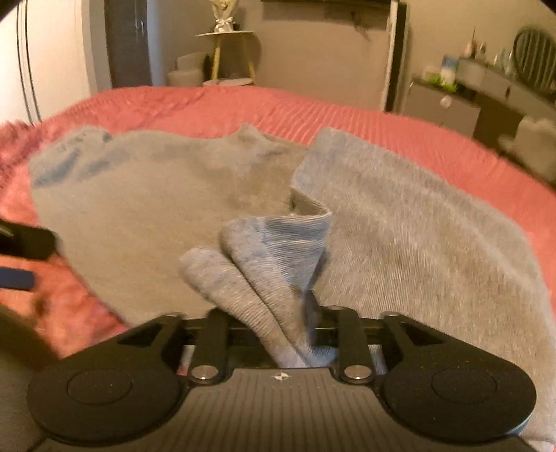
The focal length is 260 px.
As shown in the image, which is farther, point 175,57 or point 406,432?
point 175,57

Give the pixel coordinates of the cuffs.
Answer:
(263,257)

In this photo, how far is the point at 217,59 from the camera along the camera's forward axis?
1641 mm

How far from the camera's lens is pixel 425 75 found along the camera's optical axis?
1153 mm

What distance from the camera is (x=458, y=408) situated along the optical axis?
38 millimetres

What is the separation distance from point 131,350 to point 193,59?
2453mm

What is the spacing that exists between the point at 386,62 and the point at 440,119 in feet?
1.967

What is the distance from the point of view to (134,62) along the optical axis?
2.130 meters

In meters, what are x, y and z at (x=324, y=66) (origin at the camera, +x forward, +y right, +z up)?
(1.519, 0.284, 1.211)

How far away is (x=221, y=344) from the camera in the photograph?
0.237ft

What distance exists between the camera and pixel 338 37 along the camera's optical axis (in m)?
1.334

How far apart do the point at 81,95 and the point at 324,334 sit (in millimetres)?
1792

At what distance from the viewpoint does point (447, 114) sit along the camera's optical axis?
1021mm

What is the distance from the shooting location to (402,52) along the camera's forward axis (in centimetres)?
115.3

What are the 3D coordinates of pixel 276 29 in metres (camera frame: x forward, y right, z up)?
(1.466, -0.053, 1.555)

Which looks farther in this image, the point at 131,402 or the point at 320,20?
the point at 320,20

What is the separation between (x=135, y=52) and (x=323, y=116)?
9.885 ft

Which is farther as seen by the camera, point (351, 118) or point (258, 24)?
point (258, 24)
